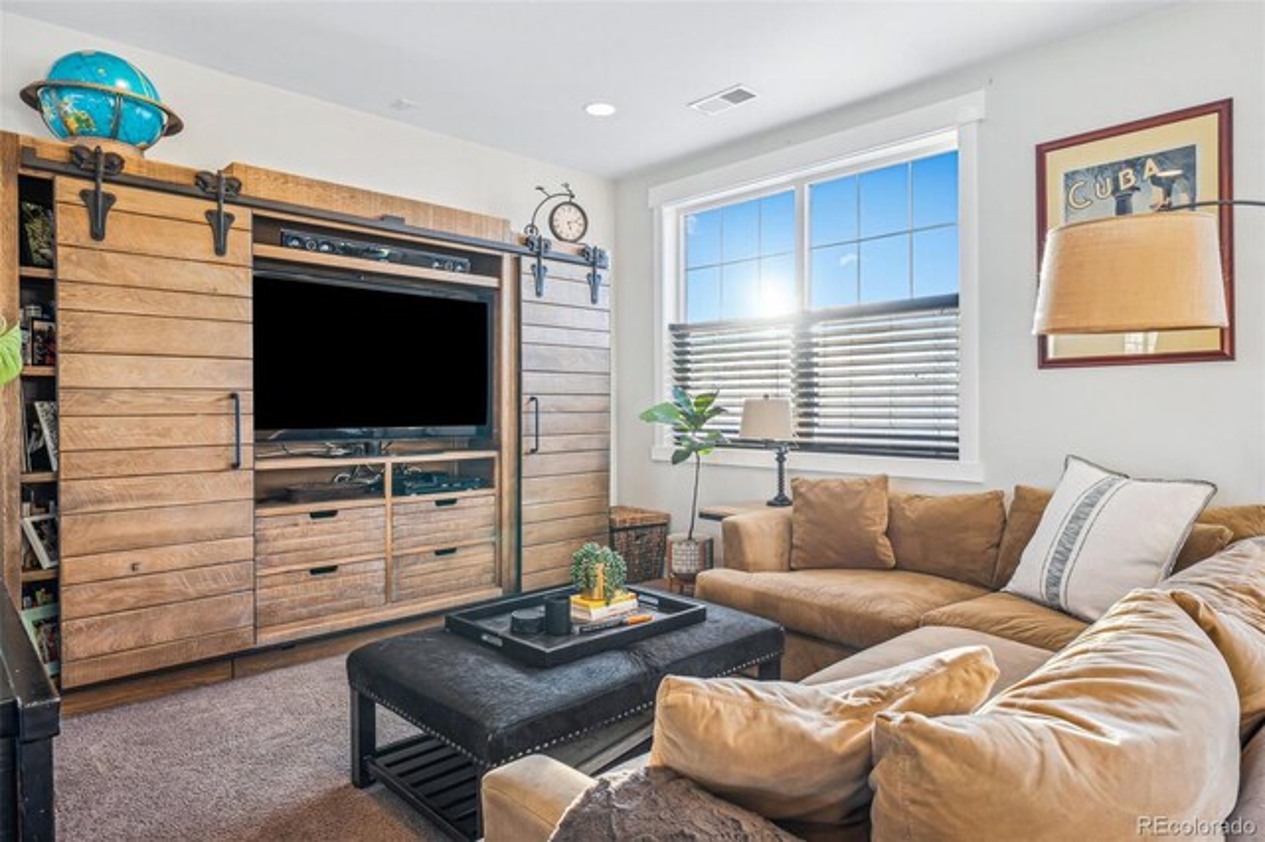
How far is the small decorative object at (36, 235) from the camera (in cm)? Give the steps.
Edge pixels: (35, 202), (38, 267)
Physical size ≈ 24.9 cm
Size in pixels = sqrt((38 - 35)^2 + (267 - 202)^2) = 65 px
Focal length ≈ 770 px
Depth = focal length * physical size / size in pixels = 770 * 24.9 / 65 = 295.0 cm
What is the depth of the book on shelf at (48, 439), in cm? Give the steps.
Edge pixels: (39, 401), (57, 470)
Physical size ≈ 27.2 cm
Size in pixels = sqrt((57 - 39)^2 + (470 - 401)^2) = 71 px
Depth = focal length * physical size / size in pixels = 770 * 27.2 / 71 = 295.0 cm
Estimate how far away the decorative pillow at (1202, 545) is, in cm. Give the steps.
Edge pixels: (1173, 568), (1232, 536)
Physical size ≈ 21.8 cm
Size in pixels = sqrt((1232 - 1173)^2 + (568 - 536)^2) = 67 px
Depth = focal length * physical size / size in pixels = 770 * 21.8 / 67 = 250.5 cm
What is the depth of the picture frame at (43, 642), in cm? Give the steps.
Edge pixels: (46, 604), (52, 677)
Physical size ≈ 27.8 cm
Size in pixels = sqrt((52 - 46)^2 + (677 - 604)^2) = 73 px
Depth = focal length * physical size / size in pixels = 770 * 27.8 / 73 = 293.2 cm
